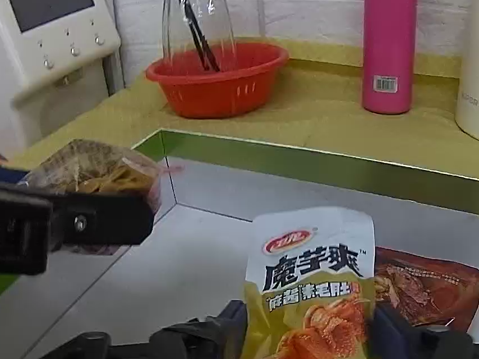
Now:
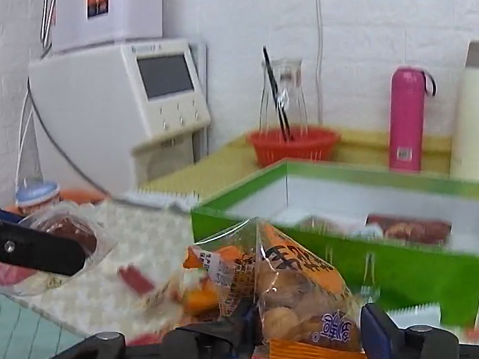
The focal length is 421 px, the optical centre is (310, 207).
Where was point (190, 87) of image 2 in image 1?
[88, 4]
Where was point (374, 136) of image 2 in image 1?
[341, 53]
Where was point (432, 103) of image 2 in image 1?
[429, 6]
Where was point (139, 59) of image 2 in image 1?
out of view
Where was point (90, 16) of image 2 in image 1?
out of view
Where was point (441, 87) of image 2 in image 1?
out of view
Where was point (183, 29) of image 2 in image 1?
out of view
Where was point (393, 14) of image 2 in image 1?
out of view
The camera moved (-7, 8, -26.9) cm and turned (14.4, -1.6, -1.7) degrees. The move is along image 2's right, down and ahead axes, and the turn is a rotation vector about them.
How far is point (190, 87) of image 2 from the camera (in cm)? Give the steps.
In image 1: (88, 4)
Lens distortion: too large to triangulate
Depth by eye ≈ 92.0 cm
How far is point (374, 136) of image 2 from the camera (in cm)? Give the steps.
In image 1: (341, 53)
Lens distortion: too large to triangulate
Depth by eye ≈ 84.9 cm
